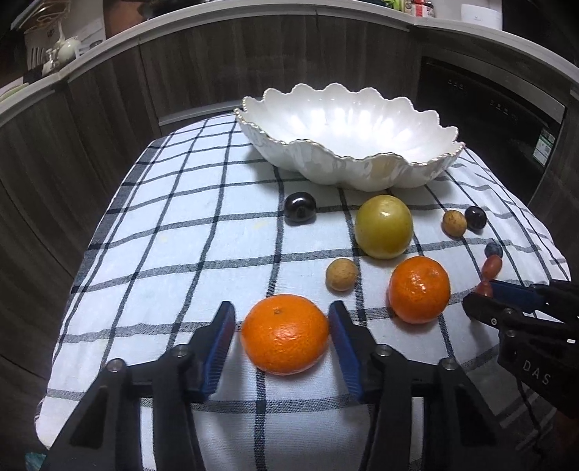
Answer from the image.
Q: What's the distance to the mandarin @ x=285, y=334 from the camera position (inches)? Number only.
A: 3.8
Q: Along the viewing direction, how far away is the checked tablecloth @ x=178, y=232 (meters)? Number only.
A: 0.197
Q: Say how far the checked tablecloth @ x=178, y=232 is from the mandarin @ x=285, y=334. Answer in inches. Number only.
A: 5.9
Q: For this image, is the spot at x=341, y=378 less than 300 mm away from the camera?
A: yes
